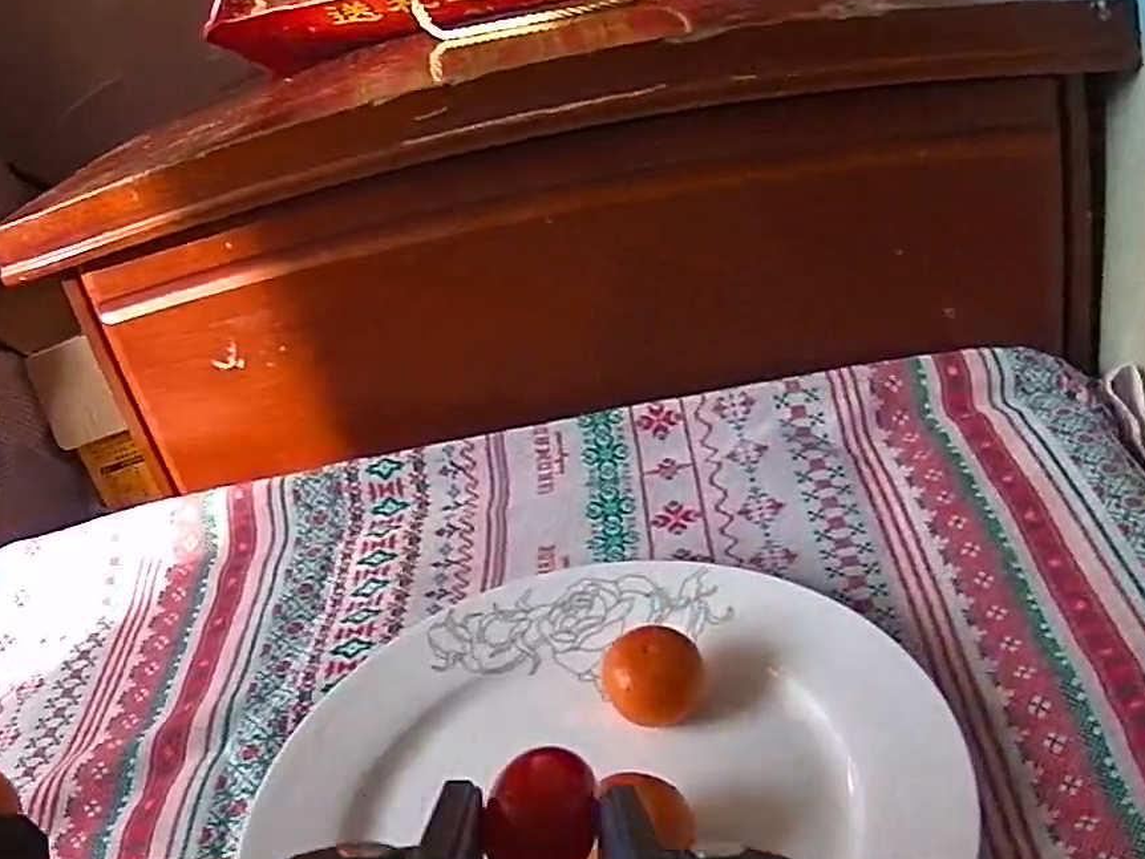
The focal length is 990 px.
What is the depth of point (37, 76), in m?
0.722
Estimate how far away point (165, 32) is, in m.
0.710
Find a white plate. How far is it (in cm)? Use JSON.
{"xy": [817, 750], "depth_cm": 26.9}
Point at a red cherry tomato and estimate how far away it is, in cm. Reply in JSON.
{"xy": [537, 829], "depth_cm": 13.6}
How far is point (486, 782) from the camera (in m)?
0.292
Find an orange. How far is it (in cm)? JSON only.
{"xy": [655, 667], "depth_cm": 28.1}
